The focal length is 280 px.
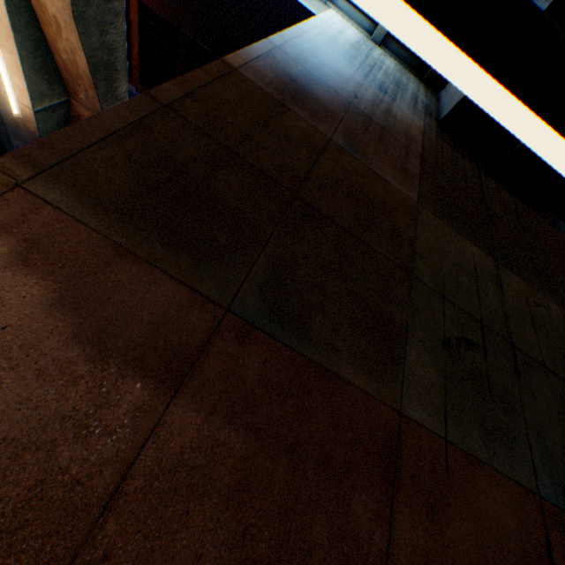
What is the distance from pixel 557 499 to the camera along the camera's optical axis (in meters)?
2.44

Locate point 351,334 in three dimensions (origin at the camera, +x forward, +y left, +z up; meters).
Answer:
(2.32, -0.57, -0.42)

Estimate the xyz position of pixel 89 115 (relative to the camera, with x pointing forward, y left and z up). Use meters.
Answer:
(10.99, 7.51, 6.51)

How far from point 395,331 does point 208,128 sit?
8.70ft

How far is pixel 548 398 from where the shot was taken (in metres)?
3.11

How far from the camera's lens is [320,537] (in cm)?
154

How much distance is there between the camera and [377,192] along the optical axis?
3.68 metres

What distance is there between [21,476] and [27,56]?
41.5 ft

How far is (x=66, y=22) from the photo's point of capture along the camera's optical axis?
26.1ft

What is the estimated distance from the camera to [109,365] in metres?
1.49

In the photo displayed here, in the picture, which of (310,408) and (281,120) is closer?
(310,408)

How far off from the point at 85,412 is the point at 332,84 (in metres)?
5.59

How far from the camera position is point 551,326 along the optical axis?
3998 millimetres

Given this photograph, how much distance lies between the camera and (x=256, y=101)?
345 cm

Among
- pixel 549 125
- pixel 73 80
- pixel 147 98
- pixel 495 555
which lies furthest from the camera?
pixel 73 80

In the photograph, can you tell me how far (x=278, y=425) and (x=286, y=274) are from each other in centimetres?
111

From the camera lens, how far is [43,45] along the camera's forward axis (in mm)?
8852

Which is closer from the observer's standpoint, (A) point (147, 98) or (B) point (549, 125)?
(B) point (549, 125)

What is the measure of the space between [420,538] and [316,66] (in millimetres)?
6193

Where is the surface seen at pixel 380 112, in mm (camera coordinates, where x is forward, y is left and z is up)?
(5191, -1809, 3123)

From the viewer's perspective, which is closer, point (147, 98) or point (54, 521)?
point (54, 521)

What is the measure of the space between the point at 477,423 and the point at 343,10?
9945 mm

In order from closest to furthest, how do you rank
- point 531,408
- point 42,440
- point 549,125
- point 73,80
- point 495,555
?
1. point 549,125
2. point 42,440
3. point 495,555
4. point 531,408
5. point 73,80
